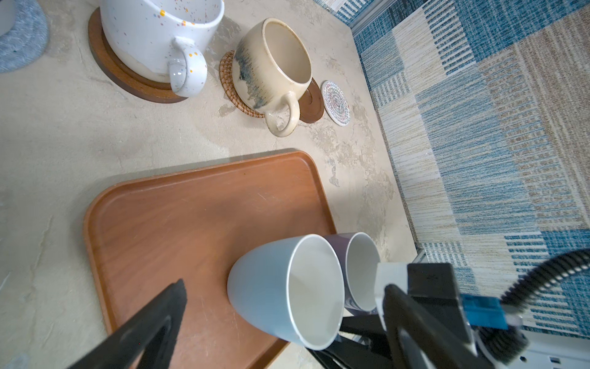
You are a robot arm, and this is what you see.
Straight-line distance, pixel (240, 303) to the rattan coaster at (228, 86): 26.1 cm.
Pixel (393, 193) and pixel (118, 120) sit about 62.6 cm from each other.
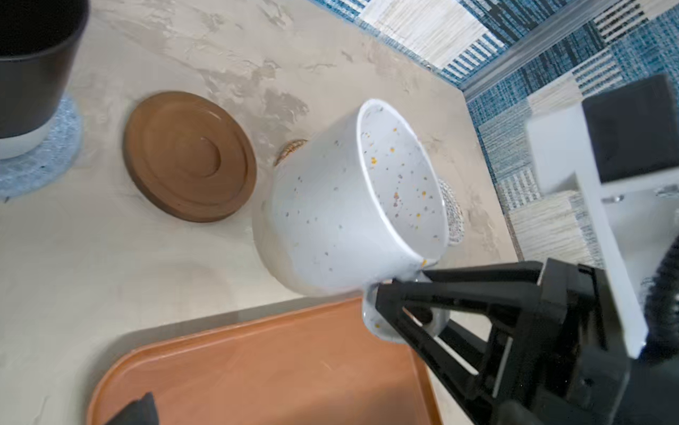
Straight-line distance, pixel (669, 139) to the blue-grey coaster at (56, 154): 31.8 cm.
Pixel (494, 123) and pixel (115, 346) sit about 81.1 cm from each other.
